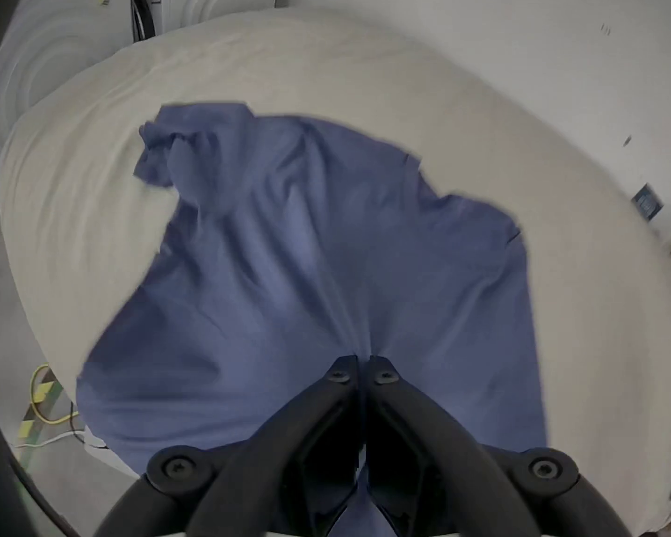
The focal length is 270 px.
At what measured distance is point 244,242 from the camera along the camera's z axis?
0.21 meters

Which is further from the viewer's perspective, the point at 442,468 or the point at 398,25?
the point at 398,25

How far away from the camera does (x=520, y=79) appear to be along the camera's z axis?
0.63 meters

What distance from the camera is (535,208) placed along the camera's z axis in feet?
1.06

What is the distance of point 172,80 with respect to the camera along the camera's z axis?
305 millimetres

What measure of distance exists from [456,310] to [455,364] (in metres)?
0.05

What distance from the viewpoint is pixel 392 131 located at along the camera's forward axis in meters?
0.33

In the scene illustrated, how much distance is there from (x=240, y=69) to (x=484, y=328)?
0.51 meters

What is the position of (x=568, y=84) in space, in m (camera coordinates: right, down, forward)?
(0.821, -0.641, 0.524)

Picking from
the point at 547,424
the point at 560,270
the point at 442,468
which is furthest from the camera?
the point at 560,270

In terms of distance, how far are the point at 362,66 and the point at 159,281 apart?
20.50 inches

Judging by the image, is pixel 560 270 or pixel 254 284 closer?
pixel 254 284

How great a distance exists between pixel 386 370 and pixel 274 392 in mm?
106

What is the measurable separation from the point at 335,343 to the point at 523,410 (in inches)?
7.73

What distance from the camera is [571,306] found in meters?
0.26

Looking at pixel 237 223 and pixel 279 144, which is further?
pixel 279 144

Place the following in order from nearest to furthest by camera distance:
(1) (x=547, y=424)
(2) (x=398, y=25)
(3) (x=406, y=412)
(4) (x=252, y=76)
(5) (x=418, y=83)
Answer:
1. (3) (x=406, y=412)
2. (1) (x=547, y=424)
3. (4) (x=252, y=76)
4. (5) (x=418, y=83)
5. (2) (x=398, y=25)

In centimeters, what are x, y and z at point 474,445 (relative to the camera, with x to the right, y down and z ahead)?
(3.4, 4.8, 5.3)

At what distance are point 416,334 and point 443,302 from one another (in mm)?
43

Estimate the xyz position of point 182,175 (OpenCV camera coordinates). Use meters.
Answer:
(-0.150, -0.086, 0.220)

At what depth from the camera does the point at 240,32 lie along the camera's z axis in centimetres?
44.1

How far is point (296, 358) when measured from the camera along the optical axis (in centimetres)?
18.2

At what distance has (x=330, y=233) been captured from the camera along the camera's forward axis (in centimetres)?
23.7
